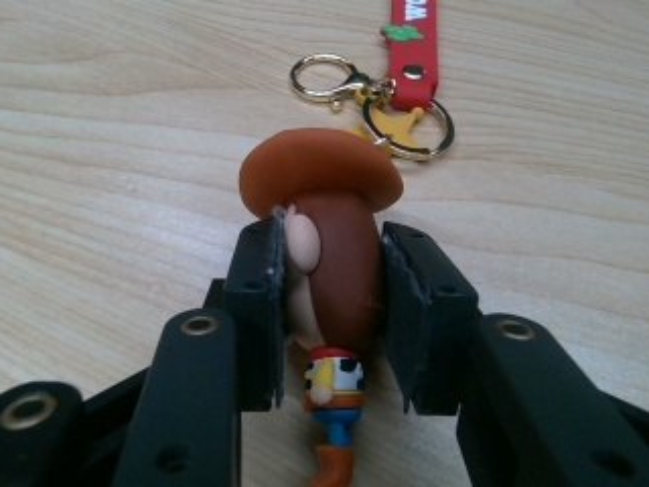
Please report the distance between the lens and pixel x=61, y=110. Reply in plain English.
Depth: 145 millimeters.
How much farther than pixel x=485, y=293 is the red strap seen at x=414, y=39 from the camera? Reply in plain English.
It's 42 millimeters deeper.
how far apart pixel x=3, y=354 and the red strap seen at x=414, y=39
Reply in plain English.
161 millimeters
